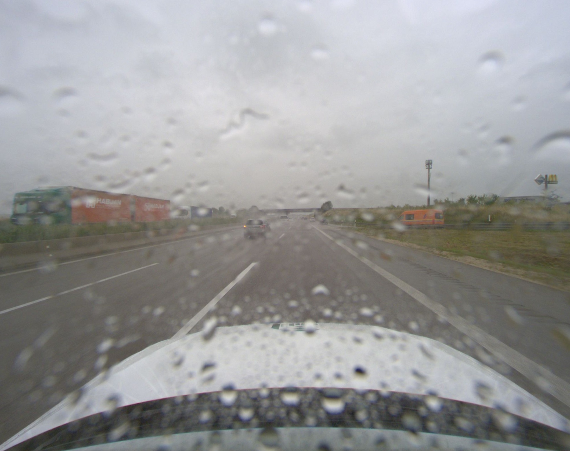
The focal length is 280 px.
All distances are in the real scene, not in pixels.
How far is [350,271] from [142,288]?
5253mm

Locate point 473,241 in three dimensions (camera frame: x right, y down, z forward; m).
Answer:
(11.00, 0.91, 16.18)

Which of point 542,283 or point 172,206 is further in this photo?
point 172,206

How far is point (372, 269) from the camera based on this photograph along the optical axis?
26.3ft

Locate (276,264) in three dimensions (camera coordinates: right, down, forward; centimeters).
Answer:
(-26, 126, 937)

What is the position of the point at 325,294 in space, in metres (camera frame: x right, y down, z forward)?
(0.80, 1.32, 5.53)

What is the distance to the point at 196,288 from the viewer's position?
6.23 metres

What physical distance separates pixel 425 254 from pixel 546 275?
3954 millimetres

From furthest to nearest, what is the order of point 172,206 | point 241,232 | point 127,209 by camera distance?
1. point 172,206
2. point 127,209
3. point 241,232

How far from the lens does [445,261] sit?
914 cm

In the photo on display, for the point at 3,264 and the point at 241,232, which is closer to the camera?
the point at 3,264

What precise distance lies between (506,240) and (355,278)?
13.7 meters

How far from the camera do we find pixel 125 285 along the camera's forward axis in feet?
21.7

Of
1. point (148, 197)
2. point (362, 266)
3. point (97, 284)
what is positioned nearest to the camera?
point (97, 284)

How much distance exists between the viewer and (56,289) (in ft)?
21.1

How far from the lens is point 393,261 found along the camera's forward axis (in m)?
9.41

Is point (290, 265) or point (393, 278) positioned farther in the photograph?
point (290, 265)

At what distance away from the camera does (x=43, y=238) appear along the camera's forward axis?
37.9 feet

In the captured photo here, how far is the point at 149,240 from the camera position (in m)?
18.6

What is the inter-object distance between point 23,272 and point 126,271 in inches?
134

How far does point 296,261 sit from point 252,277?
2918 millimetres

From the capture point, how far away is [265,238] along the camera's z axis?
1955cm

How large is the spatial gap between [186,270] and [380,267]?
5821 mm
